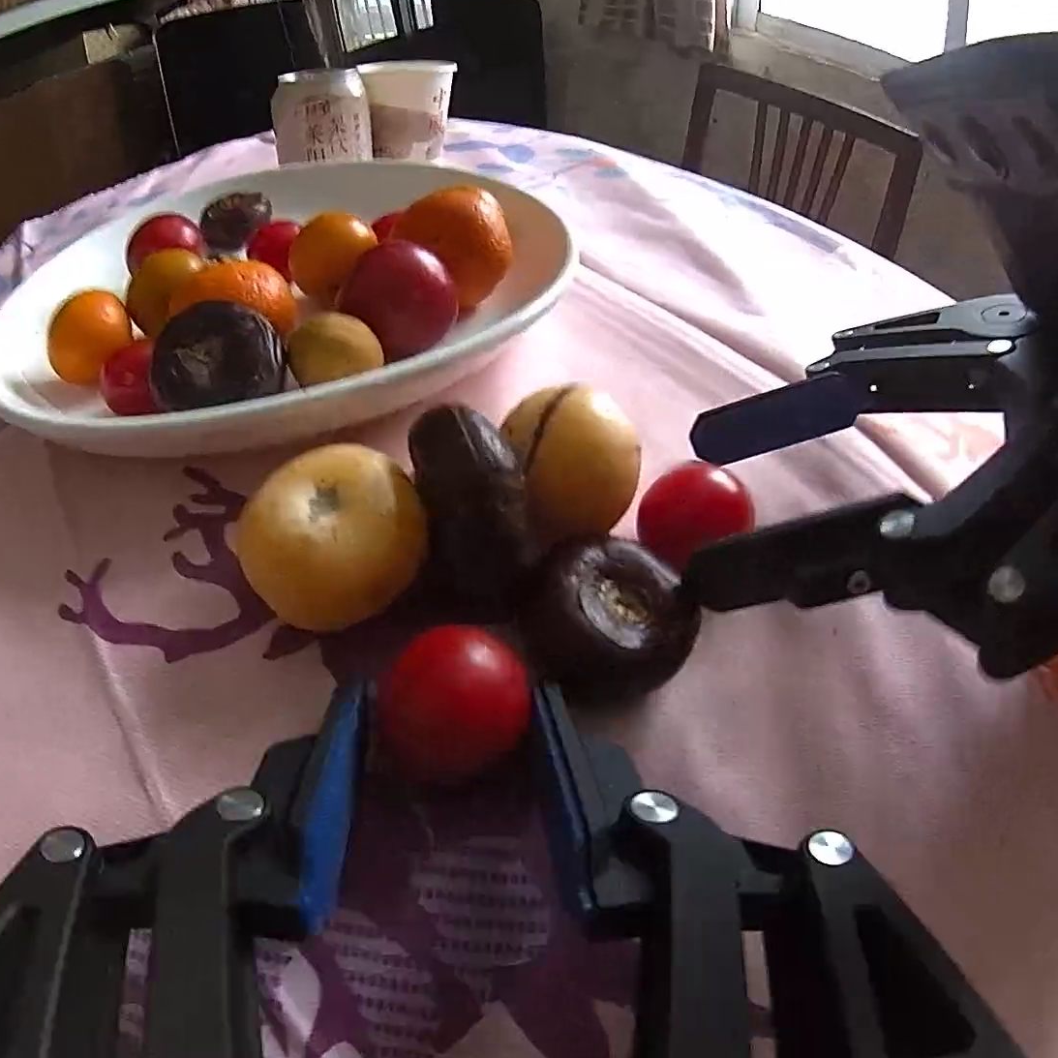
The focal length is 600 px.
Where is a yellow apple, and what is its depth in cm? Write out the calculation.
Location: (331, 534)
Edges: (246, 580), (417, 495)
Apparent size = √((417 - 246)² + (580 - 495)²) = 191 px
Actual size ≈ 4.1 cm
Distance = focal length · actual size / apparent size = 600 · 4.1 / 191 = 12.9 cm
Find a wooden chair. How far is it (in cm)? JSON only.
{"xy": [792, 154], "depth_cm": 61.2}
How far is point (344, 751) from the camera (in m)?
0.10
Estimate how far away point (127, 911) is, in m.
0.06
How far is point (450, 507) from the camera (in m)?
0.12
